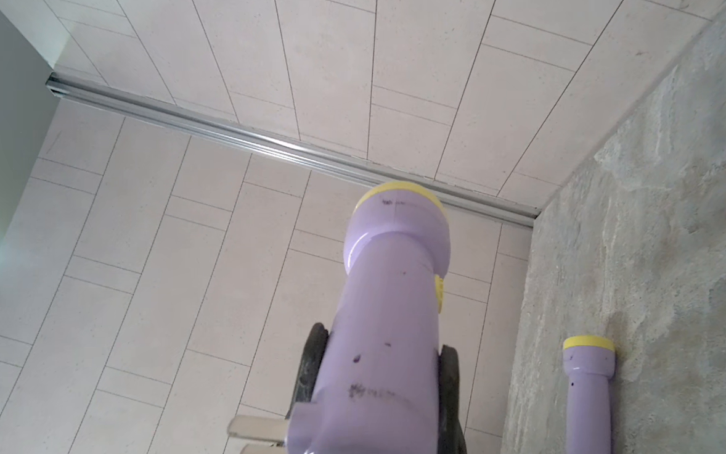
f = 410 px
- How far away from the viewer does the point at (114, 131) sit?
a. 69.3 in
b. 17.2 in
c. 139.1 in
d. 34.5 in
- d.
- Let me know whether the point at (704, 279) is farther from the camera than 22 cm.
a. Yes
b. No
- a.
